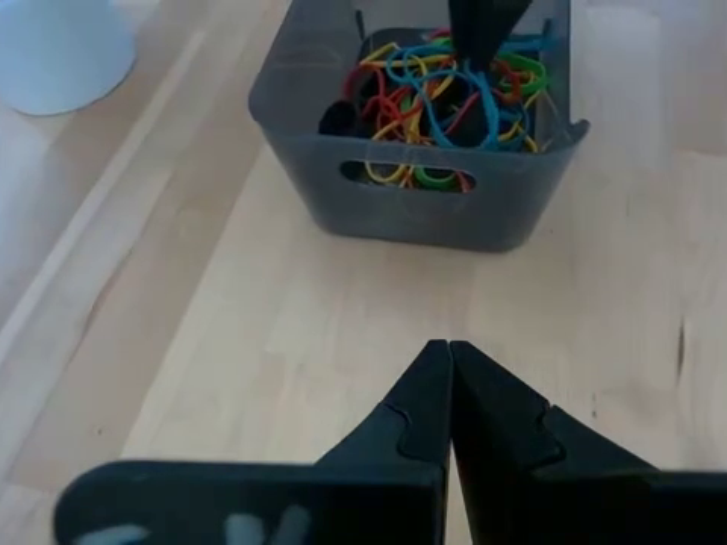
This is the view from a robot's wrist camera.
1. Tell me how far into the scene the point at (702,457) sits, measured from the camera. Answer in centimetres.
~19.1 cm
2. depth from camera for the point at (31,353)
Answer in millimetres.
~252 mm
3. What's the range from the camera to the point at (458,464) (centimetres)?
~9.2 cm
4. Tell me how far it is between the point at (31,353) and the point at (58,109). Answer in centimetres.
~17.7 cm
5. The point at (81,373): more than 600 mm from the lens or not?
Nope
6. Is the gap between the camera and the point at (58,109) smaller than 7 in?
Nope
